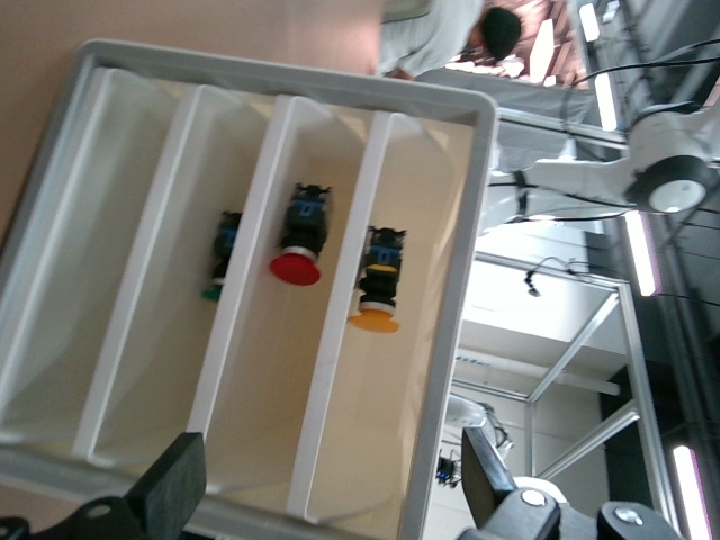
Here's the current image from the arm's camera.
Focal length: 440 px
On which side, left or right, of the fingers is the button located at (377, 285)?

Right.

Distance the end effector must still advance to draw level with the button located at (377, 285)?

About 170 mm.

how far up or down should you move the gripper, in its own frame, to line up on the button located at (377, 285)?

Up 40 mm.

